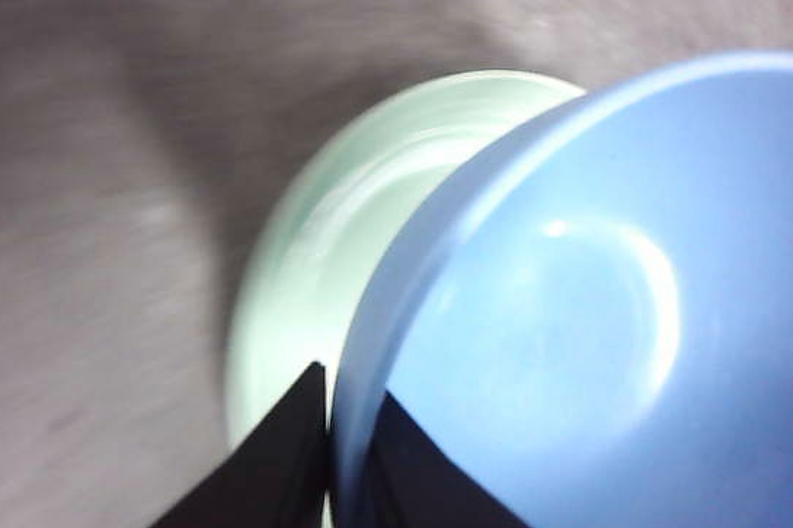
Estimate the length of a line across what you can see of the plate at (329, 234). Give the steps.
Real span ~ 15.2 cm
Edges: (225, 412), (487, 72)
Apparent span = sqrt((487 - 225)**2 + (412 - 72)**2) = 429 px
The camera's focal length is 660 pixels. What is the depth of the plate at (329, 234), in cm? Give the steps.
Depth = focal length * real span / apparent span = 660 * 15.2 / 429 = 23.4 cm
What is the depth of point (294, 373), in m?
0.230
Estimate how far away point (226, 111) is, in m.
0.226
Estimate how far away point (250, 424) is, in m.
0.218
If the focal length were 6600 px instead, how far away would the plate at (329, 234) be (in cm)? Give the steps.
Depth = focal length * real span / apparent span = 6600 * 15.2 / 429 = 233.8 cm
